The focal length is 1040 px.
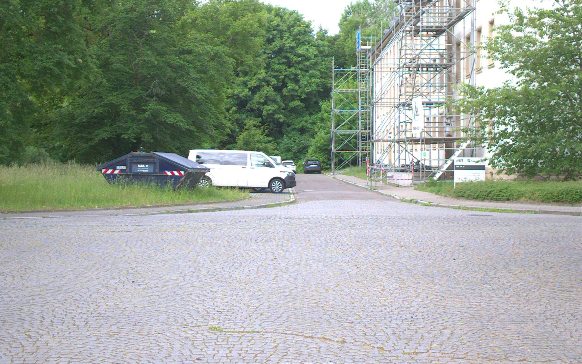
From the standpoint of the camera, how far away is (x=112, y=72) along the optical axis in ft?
209

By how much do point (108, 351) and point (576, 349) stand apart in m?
3.77

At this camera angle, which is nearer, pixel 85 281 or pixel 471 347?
pixel 471 347

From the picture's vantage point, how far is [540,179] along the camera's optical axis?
37.1 metres

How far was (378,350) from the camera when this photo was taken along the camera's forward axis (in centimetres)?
825

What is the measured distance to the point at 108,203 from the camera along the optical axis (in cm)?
3158

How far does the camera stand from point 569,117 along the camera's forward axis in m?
35.3

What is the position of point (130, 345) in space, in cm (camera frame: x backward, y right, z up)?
(-831, -127, -133)

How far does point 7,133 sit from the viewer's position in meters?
48.9

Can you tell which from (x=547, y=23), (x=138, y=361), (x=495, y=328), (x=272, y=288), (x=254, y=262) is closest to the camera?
(x=138, y=361)

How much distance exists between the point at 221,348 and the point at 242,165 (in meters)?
40.1

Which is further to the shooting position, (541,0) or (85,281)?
(541,0)

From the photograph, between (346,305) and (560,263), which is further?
(560,263)

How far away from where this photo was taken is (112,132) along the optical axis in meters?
62.8

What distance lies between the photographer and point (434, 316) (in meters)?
9.98

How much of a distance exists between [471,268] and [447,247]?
3.17 meters

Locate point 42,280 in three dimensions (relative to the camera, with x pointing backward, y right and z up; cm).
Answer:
(-1296, -307, -126)

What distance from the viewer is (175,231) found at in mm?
20733

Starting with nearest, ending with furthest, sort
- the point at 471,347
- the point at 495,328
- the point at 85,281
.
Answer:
the point at 471,347
the point at 495,328
the point at 85,281

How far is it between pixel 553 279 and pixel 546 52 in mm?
23579

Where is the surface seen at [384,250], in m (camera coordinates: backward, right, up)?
(-16.96, 1.55, -1.17)

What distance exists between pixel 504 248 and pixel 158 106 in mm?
46157

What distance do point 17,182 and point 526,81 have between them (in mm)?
21187
